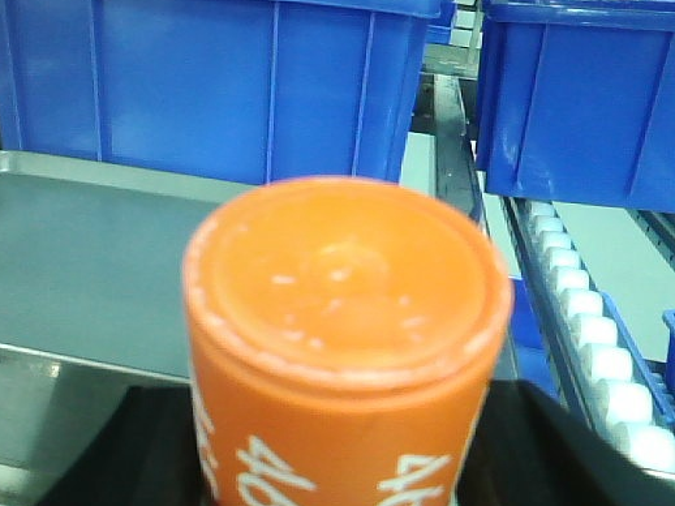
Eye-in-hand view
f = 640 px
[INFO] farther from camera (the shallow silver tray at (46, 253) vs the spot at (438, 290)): The shallow silver tray at (46, 253)
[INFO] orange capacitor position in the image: (347, 300)
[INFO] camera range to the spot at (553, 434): 3.6 inches
